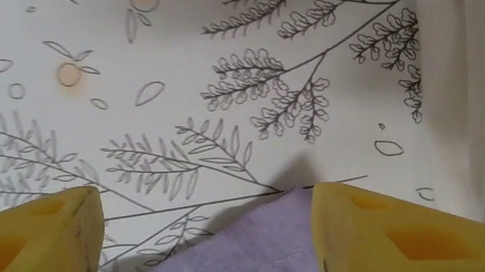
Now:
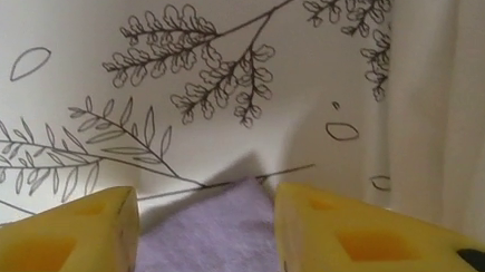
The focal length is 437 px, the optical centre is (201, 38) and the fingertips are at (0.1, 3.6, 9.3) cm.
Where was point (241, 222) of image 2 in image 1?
[298, 221]
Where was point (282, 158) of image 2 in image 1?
[341, 170]
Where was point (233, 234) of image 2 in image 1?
[293, 231]
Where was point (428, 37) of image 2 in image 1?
[445, 68]
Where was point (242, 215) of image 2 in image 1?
[298, 215]
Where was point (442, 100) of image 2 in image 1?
[461, 119]
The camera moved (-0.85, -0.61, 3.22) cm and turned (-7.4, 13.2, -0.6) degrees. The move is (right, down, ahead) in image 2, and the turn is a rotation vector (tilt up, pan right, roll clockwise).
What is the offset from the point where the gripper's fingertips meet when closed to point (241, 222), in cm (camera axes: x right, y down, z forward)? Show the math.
Match in image 1: (298, 221)
Lens distortion: small
Without the rotation = (298, 221) rotated by (7.4, -13.2, 0.6) degrees = (192, 155)
Parallax in y = 155 - 222 = -67 px
Pixels from centre = 155 - 38 = 117 px
Depth = (focal length * move down - pixels from centre * move ahead) / parallax = (437 * (-0.61) - 117 * 3.22) / (-67) = (-266.57 - 376.74) / (-67) = -643.31 / (-67) = 9.6 cm
Right of the camera = (x - centre x) * depth / focal length = (241 - 201) * 9.6 / 437 = 0.9 cm
Down from the camera = (y - centre y) * depth / focal length = (222 - 38) * 9.6 / 437 = 4.0 cm
From the fingertips = (right, down, depth) - fingertips = (0.9, 4.0, 9.6) - (0.1, 3.6, 9.3) = (0.8, 0.4, 0.3) cm
Is that point where the fingertips would close? yes
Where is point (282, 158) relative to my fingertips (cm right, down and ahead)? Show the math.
Match in image 1: (341, 170)
Lens distortion: small
Without the rotation = (341, 170) rotated by (7.4, -13.2, 0.6) degrees = (232, 107)
Parallax in y = 107 - 158 = -51 px
Pixels from centre = 107 - 38 = 69 px
Depth = (focal length * move down - pixels from centre * move ahead) / parallax = (437 * (-0.61) - 69 * 3.22) / (-51) = (-266.57 - 222.18) / (-51) = -488.75 / (-51) = 9.6 cm
Right of the camera = (x - centre x) * depth / focal length = (282 - 201) * 9.6 / 437 = 1.8 cm
Down from the camera = (y - centre y) * depth / focal length = (158 - 38) * 9.6 / 437 = 2.6 cm
From the fingertips = (right, down, depth) - fingertips = (1.8, 2.6, 9.6) - (0.1, 3.6, 9.3) = (1.7, -1.0, 0.3) cm
Is that point where the fingertips would close? maybe
